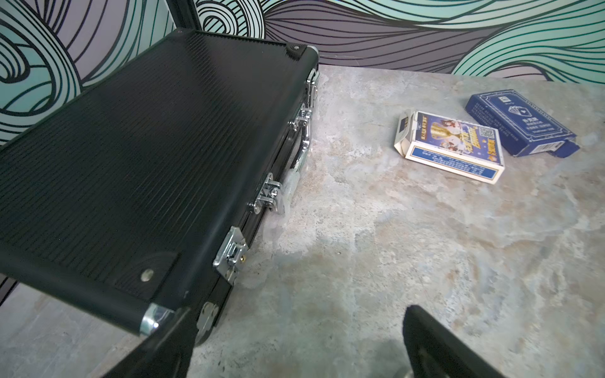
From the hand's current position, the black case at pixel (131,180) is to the left.
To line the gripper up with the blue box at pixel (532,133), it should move 259 mm right and 38 mm up.
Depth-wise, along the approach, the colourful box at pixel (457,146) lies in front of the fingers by 162 mm.
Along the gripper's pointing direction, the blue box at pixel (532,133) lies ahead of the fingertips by 174 mm.
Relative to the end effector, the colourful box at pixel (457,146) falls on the right.
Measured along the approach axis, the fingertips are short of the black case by 79 mm.
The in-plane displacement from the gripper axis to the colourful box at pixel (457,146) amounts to 171 mm right and 27 mm up.
